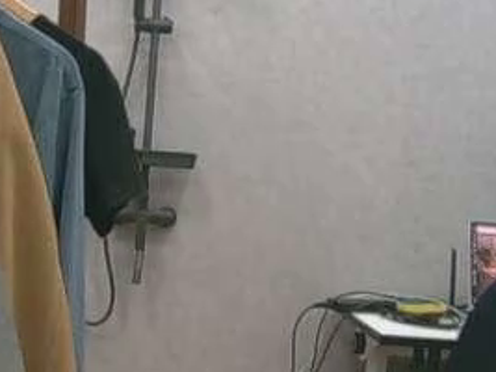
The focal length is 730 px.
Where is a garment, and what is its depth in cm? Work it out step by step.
Position in the image: (116, 181)
Endpoints: (71, 35), (120, 210)
Apparent span = √((120 − 71)² + (210 − 35)²) = 182 px
Real span ≈ 23.6 cm
Depth = focal length × real span / apparent span = 730 × 23.6 / 182 = 94.7 cm
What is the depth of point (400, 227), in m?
2.079
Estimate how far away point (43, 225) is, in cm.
69.4
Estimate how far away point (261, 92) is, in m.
2.039
